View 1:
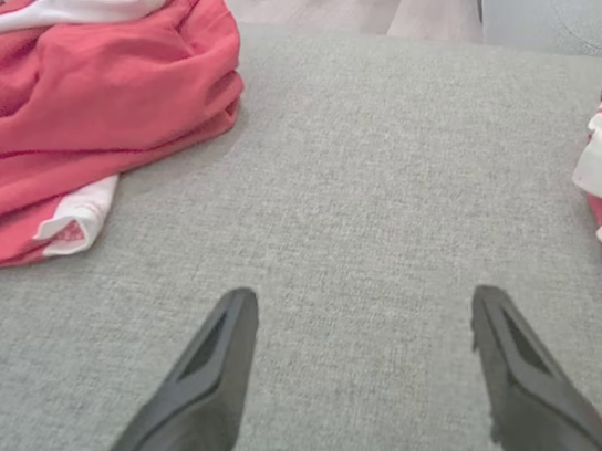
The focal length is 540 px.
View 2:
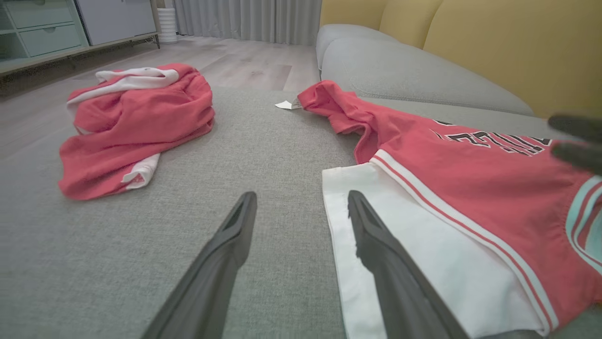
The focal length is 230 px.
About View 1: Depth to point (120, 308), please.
Point (120, 308) appears at a camera distance of 186 mm.
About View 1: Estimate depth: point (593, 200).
Relative to the camera, point (593, 200) sits at a depth of 214 mm.
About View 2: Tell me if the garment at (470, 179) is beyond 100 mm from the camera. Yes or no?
yes
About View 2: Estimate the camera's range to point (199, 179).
From the look of it, point (199, 179) is 202 mm from the camera.
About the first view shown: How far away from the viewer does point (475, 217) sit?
Relative to the camera, point (475, 217) sits at a depth of 214 mm.
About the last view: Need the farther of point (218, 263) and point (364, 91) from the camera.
Of point (218, 263) and point (364, 91), the more remote from the camera is point (364, 91).
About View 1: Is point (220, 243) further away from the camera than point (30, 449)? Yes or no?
yes
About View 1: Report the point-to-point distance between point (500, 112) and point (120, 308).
The direct distance between point (500, 112) and point (120, 308) works out to 216 mm.
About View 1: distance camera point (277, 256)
Relative to the camera, point (277, 256) sits at a depth of 201 mm.
